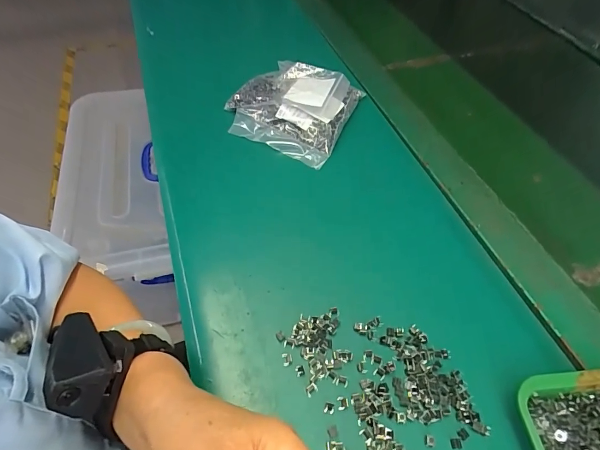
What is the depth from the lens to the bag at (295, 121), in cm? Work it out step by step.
Edges: (231, 96), (337, 140)
Physical size parallel to the image plane ≈ 15.0 cm
Apparent size = √((337 - 231)² + (140 - 96)²) = 115 px
Focal length ≈ 360 px
Distance from the camera = focal length · physical size / apparent size = 360 · 15.0 / 115 = 47.0 cm
